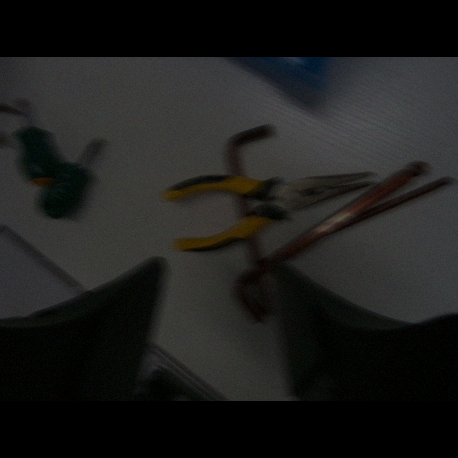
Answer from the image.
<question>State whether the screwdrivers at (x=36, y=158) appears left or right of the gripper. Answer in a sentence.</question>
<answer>Relative to the end effector, the screwdrivers at (x=36, y=158) falls on the left.</answer>
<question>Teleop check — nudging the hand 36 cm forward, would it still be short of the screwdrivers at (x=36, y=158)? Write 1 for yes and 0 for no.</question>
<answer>0</answer>
